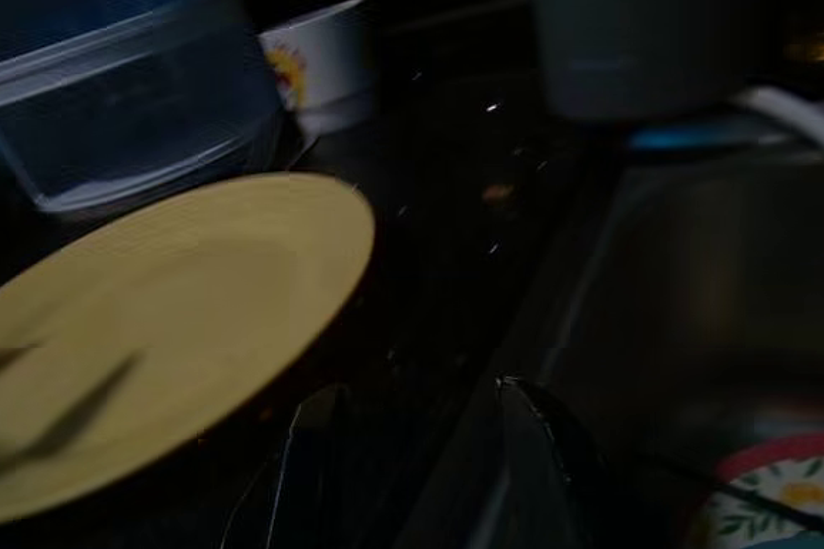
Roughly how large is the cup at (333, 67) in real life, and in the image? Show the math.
Real size: about 7.1 cm
Opposite edges: (280, 86), (369, 56)
Size in the image = sqrt((369 - 280)^2 + (86 - 56)^2) = 94 px
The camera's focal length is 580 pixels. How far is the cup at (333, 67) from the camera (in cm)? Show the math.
Distance = focal length * real size / size in the image = 580 * 7.1 / 94 = 43.8 cm
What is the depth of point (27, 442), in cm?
20.3
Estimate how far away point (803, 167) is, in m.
0.295
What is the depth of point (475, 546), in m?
0.155
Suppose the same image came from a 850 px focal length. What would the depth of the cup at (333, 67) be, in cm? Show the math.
Distance = focal length * real size / size in the image = 850 * 7.1 / 94 = 64.2 cm
